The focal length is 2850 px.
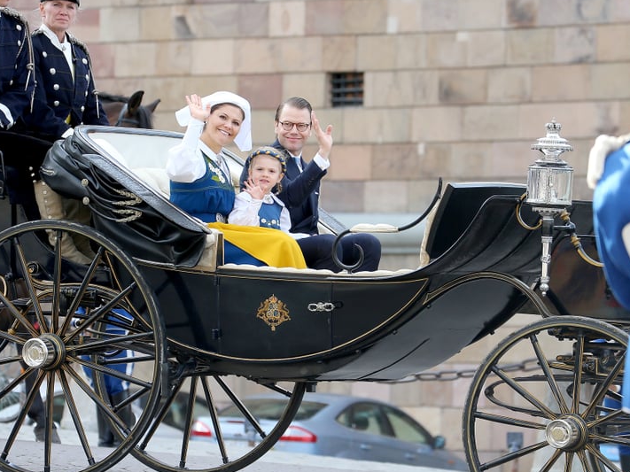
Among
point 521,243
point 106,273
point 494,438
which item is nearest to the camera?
point 521,243

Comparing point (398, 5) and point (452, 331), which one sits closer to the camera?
point (452, 331)

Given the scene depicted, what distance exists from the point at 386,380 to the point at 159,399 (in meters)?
1.07

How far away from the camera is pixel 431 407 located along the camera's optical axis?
28.4m

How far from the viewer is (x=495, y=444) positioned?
2786cm

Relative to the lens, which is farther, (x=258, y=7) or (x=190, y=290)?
(x=258, y=7)

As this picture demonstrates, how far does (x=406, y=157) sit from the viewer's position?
28971 mm

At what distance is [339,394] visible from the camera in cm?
2640

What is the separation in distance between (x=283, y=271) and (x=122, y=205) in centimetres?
89

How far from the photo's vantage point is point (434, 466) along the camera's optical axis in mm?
24652

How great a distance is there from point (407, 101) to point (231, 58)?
84.3 inches

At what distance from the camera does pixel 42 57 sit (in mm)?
14194

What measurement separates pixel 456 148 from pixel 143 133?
15359 millimetres

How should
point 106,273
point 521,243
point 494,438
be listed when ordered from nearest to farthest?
point 521,243, point 106,273, point 494,438

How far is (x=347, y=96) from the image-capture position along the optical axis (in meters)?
29.6

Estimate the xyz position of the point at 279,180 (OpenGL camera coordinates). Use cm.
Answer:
(-15, 24, -1216)

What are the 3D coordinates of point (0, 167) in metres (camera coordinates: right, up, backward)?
(-1.40, 0.30, -12.68)

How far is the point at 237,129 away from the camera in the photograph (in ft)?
40.3

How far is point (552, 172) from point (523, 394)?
85 cm

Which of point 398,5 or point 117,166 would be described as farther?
point 398,5

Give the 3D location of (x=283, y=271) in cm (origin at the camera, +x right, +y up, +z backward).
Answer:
(-12, -14, -1113)

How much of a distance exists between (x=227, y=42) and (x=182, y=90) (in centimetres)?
73

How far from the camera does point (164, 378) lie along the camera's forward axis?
437 inches
